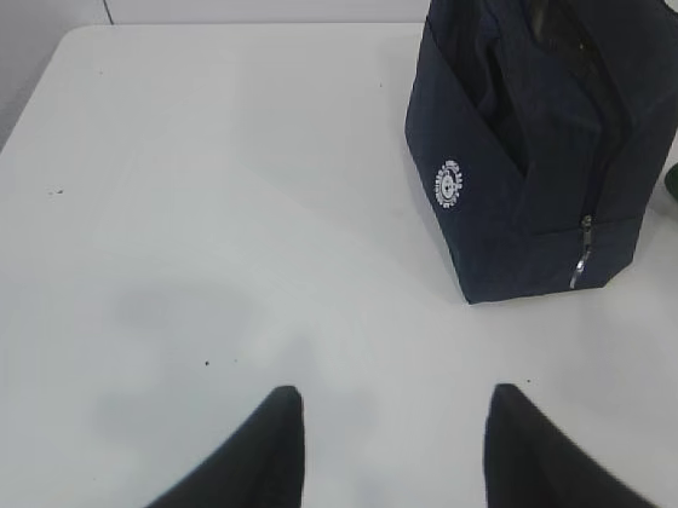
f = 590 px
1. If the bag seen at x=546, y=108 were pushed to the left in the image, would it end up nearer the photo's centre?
yes
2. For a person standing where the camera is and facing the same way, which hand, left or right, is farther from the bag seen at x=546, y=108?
left
